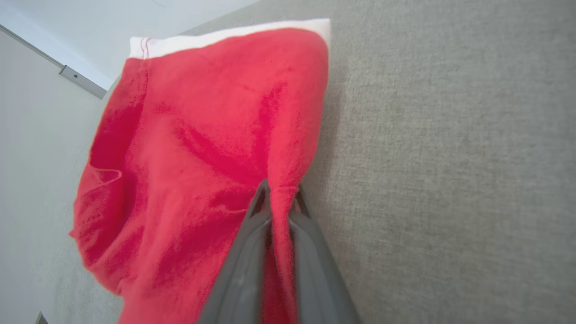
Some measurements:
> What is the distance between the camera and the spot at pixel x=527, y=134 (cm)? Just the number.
7.0
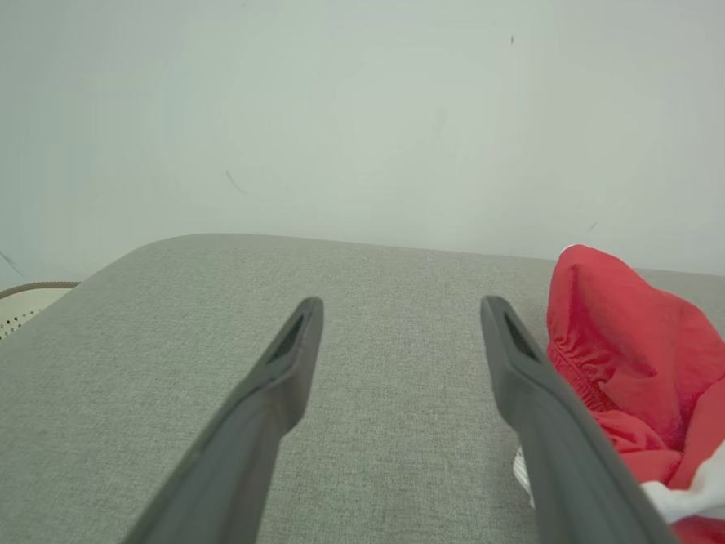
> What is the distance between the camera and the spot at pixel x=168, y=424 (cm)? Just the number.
23.4
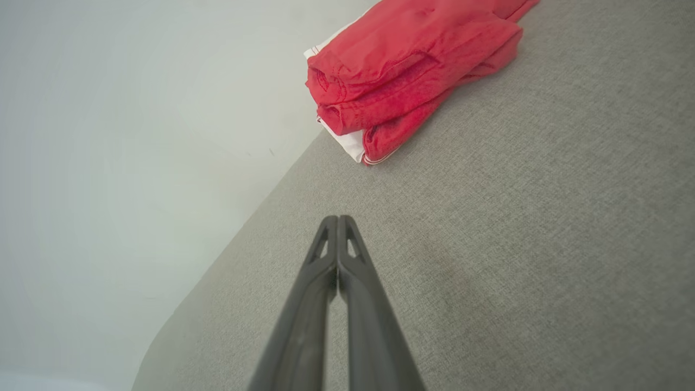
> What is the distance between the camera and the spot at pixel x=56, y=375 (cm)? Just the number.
77.3
